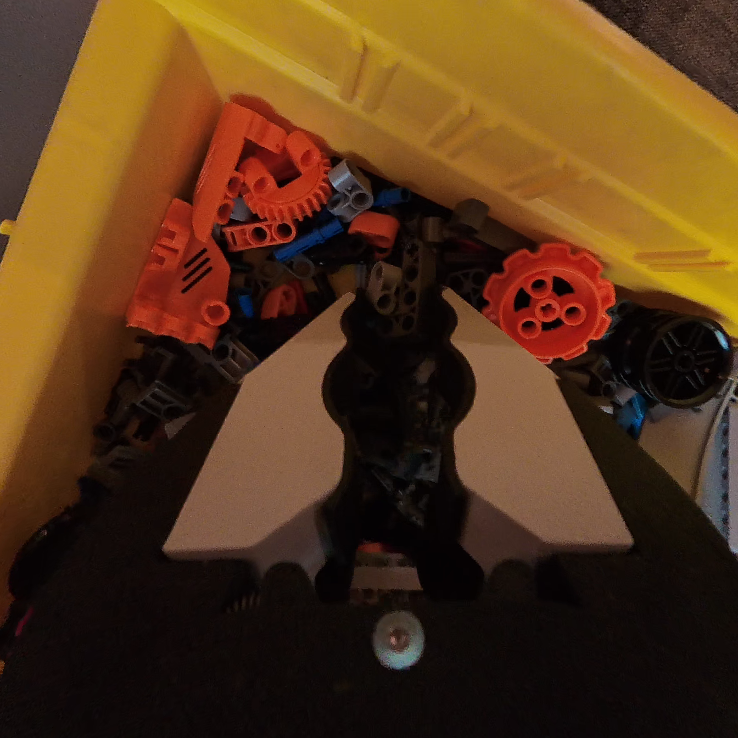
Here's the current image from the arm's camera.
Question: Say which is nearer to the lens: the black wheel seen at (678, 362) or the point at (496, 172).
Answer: point at (496, 172)

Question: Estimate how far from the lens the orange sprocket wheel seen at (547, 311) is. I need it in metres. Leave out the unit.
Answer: 0.135

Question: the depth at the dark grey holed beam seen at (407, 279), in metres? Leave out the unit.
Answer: 0.134

